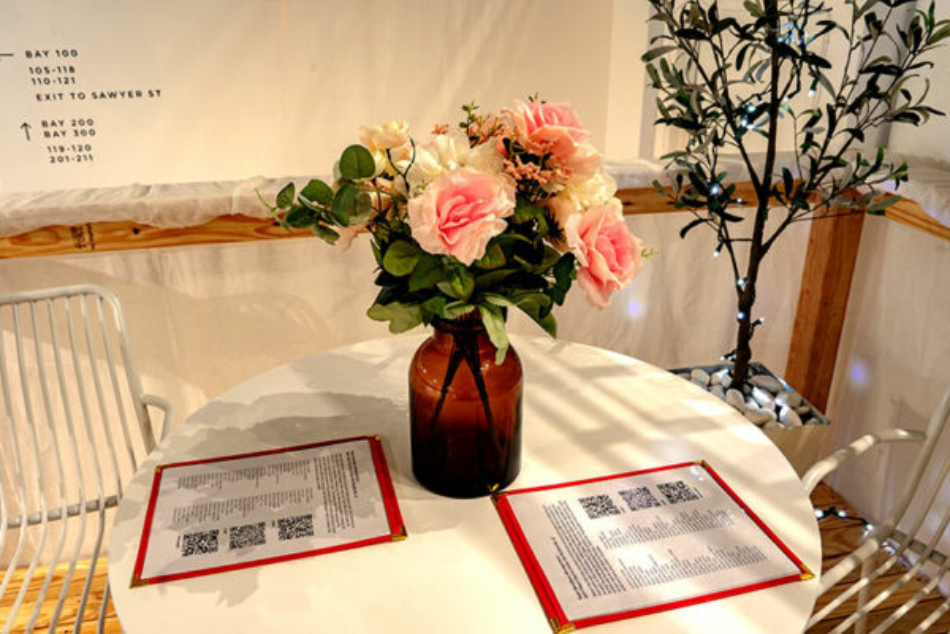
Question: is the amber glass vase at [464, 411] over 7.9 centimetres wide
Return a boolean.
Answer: true

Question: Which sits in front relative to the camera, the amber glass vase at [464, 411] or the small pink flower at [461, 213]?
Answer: the small pink flower

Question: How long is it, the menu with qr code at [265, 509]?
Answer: 30 centimetres

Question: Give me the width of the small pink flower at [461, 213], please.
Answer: 12 centimetres

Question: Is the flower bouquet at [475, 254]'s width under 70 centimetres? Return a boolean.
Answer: true

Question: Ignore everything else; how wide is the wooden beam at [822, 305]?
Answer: 10 centimetres

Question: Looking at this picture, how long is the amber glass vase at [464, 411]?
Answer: 21 centimetres

